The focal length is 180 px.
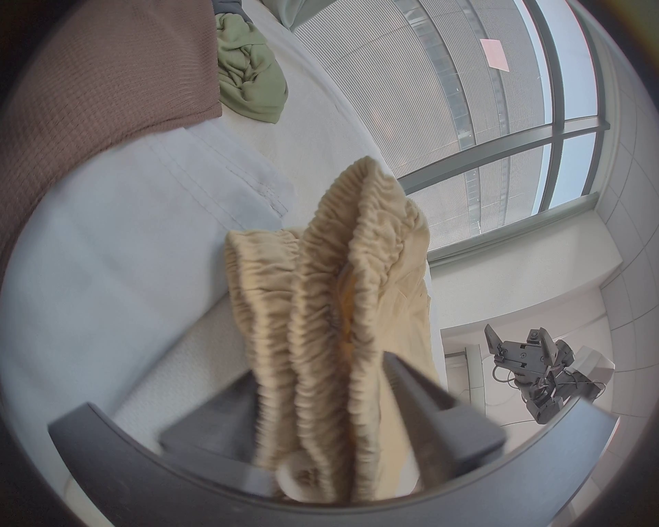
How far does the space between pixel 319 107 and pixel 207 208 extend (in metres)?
0.320

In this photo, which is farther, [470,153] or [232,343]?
[470,153]

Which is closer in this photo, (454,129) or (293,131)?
(293,131)

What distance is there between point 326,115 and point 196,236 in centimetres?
33.5

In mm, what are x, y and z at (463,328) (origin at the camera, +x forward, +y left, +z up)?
(1627, -1503, -725)

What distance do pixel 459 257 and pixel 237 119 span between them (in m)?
2.173

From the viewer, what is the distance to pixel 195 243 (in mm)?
61

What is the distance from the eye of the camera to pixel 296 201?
128mm

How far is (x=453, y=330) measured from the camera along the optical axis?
1.671 meters

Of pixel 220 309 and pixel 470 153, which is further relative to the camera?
pixel 470 153

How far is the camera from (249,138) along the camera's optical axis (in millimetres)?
108

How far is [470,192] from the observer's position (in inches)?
48.94

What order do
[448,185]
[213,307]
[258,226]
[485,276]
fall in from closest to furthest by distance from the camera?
[213,307], [258,226], [448,185], [485,276]

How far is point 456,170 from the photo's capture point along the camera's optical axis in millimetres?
1052

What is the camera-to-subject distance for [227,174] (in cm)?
7.8

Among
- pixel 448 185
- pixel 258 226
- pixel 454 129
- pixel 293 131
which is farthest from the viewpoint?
pixel 448 185

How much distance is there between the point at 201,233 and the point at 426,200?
1688 millimetres

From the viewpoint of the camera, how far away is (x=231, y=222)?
0.252 ft

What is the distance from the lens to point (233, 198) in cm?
7.9

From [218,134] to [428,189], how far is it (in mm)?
1590

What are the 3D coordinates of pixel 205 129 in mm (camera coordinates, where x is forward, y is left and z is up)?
(73, 70, 76)

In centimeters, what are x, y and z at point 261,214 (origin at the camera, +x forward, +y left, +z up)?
(9.3, 3.7, 2.8)

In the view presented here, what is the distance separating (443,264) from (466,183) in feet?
3.182
